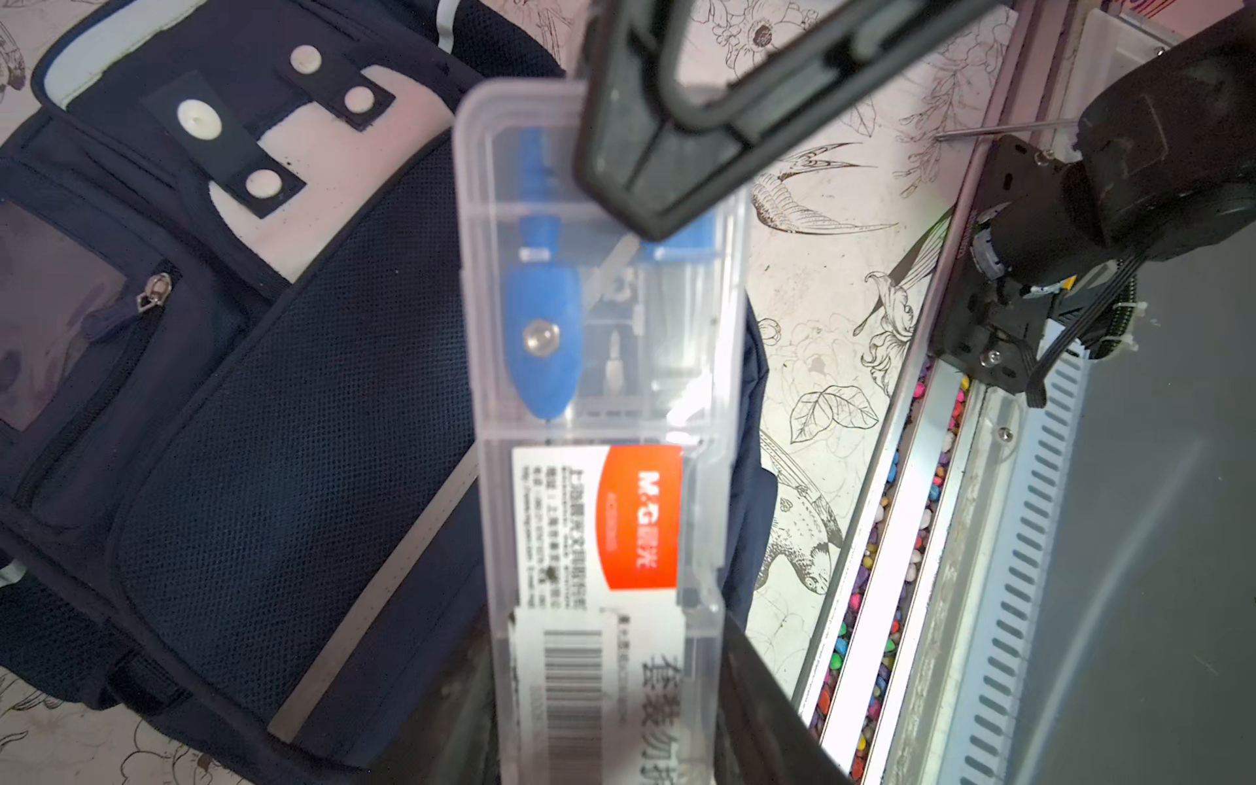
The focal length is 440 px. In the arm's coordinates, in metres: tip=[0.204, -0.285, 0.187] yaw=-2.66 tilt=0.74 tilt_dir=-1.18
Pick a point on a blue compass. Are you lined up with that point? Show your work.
Blue compass: at (543, 326)
Spot straight below the gripper: (600, 637)
Error right in the image ≈ -0.012 m
Error up in the image ≈ 0.048 m
Image right, in the arm's axes = (cos(yaw), sin(yaw)) = (cos(-2.66), sin(-2.66)) = (-0.886, -0.463)
Image up, in the arm's axes = (-sin(yaw), cos(yaw)) = (0.463, -0.886)
Move = error right · image right + error up · image up = -0.012 · (-0.886, -0.463) + 0.048 · (0.463, -0.886) = (0.033, -0.037) m
New position = tip + move = (0.204, -0.285) + (0.033, -0.037) = (0.237, -0.322) m
Distance to move = √(0.033² + (-0.037)²) = 0.050 m
Lined up (within 0.02 m)? 0.050 ≥ 0.02, so no
